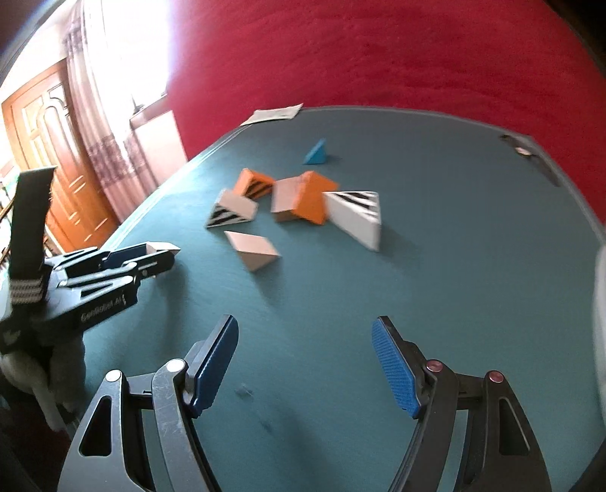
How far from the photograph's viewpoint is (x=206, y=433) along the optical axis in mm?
103

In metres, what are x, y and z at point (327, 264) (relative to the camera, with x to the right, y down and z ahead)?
(0.018, 0.006, 0.177)

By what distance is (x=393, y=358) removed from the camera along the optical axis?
0.268ft

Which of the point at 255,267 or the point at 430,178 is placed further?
the point at 430,178

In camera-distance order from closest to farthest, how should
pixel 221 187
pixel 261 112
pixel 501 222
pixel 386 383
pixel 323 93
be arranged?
1. pixel 386 383
2. pixel 501 222
3. pixel 221 187
4. pixel 323 93
5. pixel 261 112

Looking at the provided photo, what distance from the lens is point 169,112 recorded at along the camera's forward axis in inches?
44.79

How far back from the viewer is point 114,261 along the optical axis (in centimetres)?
16.4

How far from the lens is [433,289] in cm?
14.4

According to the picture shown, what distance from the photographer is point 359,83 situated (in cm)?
45.4

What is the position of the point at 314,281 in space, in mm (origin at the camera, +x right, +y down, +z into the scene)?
(8, 18, 168)

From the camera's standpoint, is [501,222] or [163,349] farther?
[501,222]

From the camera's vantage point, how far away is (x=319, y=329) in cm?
14.3

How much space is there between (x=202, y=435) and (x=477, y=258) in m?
0.235

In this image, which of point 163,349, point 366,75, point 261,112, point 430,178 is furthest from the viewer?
point 261,112

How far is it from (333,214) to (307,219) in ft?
0.076

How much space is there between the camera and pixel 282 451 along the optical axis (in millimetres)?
94

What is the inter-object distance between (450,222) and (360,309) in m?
0.123

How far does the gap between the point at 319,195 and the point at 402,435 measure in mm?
192

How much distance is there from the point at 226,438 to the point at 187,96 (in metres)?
0.967

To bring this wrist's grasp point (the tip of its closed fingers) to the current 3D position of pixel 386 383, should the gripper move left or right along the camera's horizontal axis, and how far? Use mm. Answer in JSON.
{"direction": "right", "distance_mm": 45}

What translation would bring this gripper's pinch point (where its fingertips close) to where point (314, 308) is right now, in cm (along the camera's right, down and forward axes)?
(0.6, -0.2, 2.4)

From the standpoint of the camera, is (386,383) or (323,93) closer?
(386,383)

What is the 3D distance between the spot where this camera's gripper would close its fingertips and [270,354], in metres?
0.034

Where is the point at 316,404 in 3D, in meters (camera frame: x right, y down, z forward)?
(0.007, 0.081, 0.111)

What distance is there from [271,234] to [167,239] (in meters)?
0.135

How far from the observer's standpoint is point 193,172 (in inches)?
14.52

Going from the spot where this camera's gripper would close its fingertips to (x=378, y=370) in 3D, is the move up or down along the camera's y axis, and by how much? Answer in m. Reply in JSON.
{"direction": "down", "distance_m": 0.028}
